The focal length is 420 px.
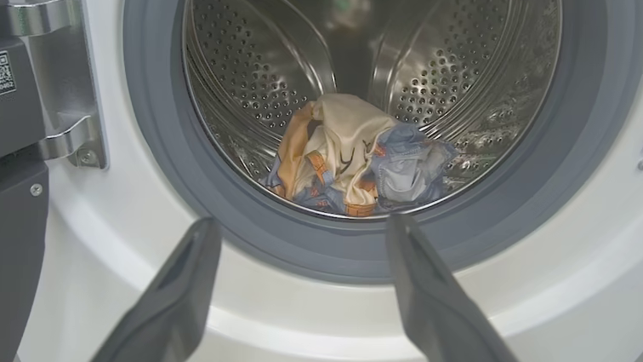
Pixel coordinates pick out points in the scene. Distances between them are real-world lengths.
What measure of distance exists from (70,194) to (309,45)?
36.2 centimetres

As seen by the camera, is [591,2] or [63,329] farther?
[63,329]

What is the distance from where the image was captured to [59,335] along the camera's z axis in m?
0.369

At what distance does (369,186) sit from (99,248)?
9.58 inches

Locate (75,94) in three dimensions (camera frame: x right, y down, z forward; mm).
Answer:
(-150, -52, 245)

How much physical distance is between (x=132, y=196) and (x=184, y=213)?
0.039 meters

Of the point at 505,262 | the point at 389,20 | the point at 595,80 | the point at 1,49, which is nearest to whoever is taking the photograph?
the point at 1,49

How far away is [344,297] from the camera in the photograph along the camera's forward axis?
0.361 metres

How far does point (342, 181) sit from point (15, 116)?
27.3 centimetres

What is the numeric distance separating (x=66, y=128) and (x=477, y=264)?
1.031 feet

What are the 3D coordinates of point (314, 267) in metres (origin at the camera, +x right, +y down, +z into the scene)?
(-0.006, 0.070, 0.342)

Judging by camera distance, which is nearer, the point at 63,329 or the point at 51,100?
the point at 51,100

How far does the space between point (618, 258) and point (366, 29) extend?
379 millimetres

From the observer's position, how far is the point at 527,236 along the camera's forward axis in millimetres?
328

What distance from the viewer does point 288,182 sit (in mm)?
429

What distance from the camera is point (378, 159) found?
411 mm

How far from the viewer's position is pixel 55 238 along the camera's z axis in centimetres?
30.6

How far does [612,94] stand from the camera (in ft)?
0.829

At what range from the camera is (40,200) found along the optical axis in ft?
0.787

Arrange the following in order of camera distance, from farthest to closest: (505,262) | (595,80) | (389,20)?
(389,20) > (505,262) > (595,80)

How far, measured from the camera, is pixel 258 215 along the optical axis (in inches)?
13.29

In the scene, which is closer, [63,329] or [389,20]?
[63,329]

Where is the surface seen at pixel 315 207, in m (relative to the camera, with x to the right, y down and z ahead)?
(-0.006, 0.026, 0.415)
